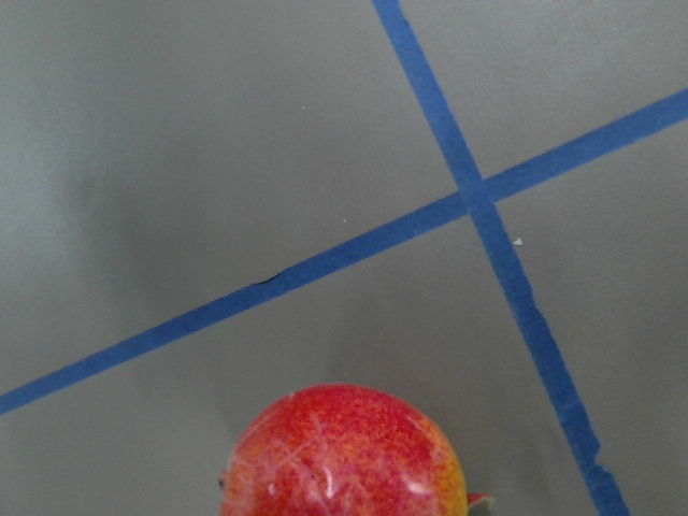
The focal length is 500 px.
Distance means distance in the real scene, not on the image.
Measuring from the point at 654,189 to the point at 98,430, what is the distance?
268mm

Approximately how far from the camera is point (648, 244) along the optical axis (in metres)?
0.171

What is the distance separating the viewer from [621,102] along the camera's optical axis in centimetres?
17.7

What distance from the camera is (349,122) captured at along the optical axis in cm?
21.2

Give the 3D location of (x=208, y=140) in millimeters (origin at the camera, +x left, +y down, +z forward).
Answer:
(65, -55, 236)

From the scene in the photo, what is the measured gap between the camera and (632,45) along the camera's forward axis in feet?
0.579

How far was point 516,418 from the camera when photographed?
18.2 cm

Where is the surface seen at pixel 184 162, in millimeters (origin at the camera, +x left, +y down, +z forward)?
(77, -45, 240)

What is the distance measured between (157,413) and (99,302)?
0.213 feet

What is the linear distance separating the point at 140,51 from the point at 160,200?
79 millimetres

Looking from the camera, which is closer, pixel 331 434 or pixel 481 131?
pixel 331 434

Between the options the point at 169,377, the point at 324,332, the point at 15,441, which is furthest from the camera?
the point at 15,441

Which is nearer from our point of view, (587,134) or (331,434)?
(331,434)

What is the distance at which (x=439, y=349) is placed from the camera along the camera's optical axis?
0.193 meters

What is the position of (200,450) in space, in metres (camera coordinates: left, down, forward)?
(0.066, 0.090, 0.228)

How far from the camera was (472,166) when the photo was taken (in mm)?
193

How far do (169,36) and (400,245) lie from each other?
16.0cm

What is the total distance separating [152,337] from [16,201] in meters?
0.122

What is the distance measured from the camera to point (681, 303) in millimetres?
167

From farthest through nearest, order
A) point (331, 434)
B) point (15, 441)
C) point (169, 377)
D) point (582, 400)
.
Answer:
point (15, 441) > point (169, 377) > point (582, 400) > point (331, 434)

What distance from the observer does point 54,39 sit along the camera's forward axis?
275 millimetres

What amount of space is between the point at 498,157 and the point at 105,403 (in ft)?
0.717

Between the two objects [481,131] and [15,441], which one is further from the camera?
[15,441]
